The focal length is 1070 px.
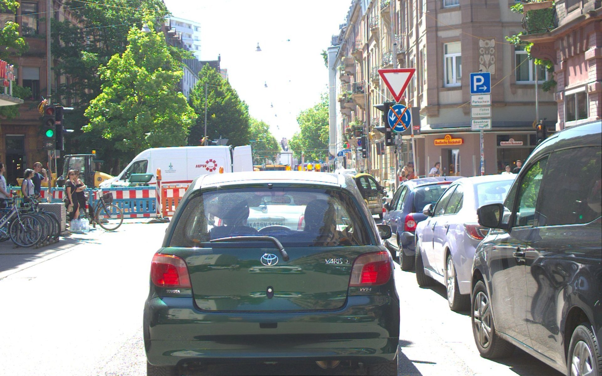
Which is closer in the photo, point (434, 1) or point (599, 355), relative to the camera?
point (599, 355)

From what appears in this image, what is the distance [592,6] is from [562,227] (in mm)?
17226

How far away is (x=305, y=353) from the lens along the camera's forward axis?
650 centimetres

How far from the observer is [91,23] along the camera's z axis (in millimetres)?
70507

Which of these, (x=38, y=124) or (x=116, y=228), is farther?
(x=38, y=124)

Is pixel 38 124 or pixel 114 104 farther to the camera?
pixel 38 124

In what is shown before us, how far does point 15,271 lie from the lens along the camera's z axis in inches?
715

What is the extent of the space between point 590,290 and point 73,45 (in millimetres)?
61539

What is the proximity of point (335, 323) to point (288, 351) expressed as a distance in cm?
33

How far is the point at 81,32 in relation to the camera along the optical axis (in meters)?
58.4

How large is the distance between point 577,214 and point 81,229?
23.3 metres

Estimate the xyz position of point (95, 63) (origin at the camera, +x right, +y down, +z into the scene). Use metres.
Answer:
(-10.70, -6.32, 56.36)

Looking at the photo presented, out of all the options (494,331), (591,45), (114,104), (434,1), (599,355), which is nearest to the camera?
(599,355)

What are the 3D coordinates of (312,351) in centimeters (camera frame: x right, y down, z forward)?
(8, 101, 651)

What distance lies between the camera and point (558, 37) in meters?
25.3

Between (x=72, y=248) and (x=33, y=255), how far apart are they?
72.2 inches

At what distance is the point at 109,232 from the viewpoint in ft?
94.4

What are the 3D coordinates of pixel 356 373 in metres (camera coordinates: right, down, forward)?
(0.37, 1.19, 6.81)

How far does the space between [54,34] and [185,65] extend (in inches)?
300

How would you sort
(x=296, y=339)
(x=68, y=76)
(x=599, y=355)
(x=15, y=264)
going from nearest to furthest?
(x=599, y=355), (x=296, y=339), (x=15, y=264), (x=68, y=76)

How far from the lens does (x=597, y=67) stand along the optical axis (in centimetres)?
2249

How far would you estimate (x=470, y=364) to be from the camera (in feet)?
27.5

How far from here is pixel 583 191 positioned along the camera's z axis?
250 inches
